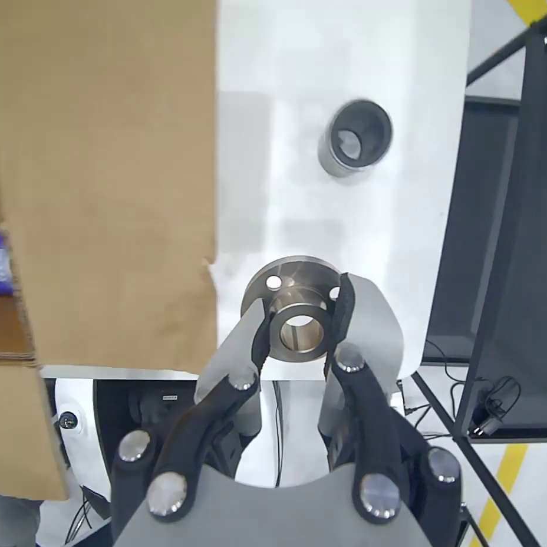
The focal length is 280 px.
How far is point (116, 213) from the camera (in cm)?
15.0
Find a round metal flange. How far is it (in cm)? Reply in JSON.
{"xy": [294, 286], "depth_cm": 13.2}
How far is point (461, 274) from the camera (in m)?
0.881
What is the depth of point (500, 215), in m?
0.832
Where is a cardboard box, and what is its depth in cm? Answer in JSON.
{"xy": [66, 124], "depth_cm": 13.5}
